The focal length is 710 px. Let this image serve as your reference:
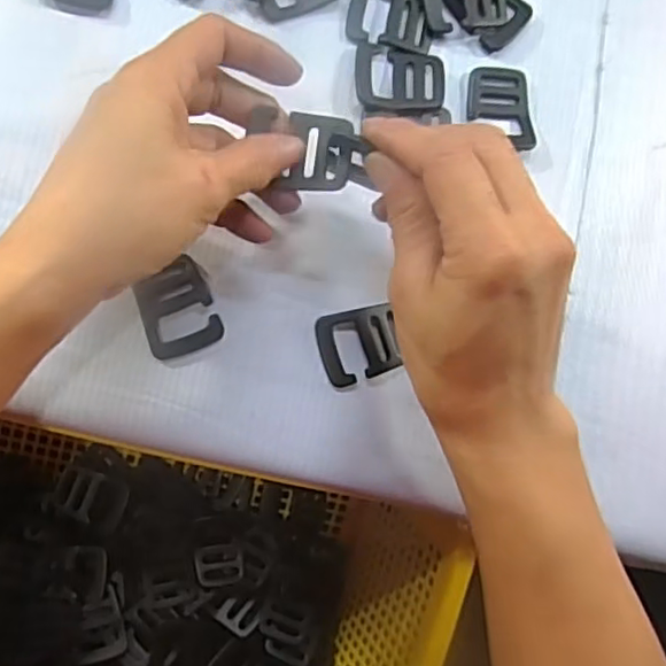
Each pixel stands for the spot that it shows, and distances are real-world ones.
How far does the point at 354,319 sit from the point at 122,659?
25.4 centimetres

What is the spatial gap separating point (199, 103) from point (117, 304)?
0.09 metres

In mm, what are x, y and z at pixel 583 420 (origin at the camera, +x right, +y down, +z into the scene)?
(119, 43, 362)

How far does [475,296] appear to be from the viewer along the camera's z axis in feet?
0.79

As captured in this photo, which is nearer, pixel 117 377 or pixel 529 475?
pixel 529 475

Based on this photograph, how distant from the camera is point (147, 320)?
30.2 centimetres

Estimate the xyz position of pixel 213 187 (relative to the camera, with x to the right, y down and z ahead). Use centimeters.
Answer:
(-4.2, -5.0, 23.8)

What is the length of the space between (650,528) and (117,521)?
0.29 m

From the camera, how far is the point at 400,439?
0.33 m

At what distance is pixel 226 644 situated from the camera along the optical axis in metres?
0.42

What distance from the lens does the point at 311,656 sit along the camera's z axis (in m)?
0.43

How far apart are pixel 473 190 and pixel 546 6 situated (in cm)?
19.0

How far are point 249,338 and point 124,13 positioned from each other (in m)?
0.16

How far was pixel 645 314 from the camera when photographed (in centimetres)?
37.3

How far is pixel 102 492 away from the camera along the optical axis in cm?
41.1

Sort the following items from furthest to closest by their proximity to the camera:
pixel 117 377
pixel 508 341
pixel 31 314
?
pixel 117 377 → pixel 508 341 → pixel 31 314

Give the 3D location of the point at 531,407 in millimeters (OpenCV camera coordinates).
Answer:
(70, 27, 267)

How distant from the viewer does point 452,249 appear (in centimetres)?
24.5

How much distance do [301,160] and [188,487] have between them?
23.4cm

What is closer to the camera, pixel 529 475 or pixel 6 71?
pixel 529 475

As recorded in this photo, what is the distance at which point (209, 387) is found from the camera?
1.020 feet

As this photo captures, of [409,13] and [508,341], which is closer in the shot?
[508,341]

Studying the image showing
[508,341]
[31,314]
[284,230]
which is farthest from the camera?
[284,230]
